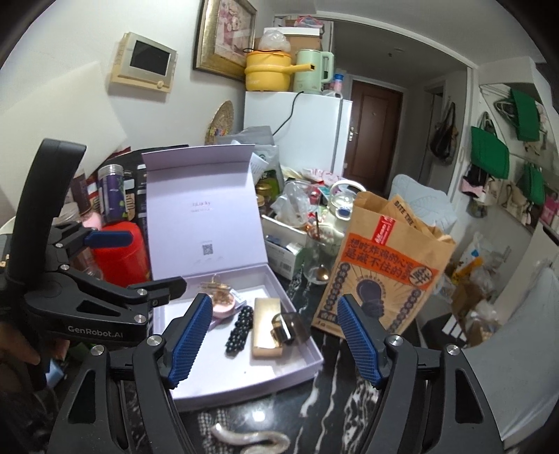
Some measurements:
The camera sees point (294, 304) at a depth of 41.1 centimeters.
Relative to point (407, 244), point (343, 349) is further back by 9.6 centimeters.
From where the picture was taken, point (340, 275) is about 29.5 centimeters away.
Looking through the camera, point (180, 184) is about 38.7 centimeters away.
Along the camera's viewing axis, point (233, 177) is 42.6 centimeters out.
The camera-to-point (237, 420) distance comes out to 21.1 centimeters.
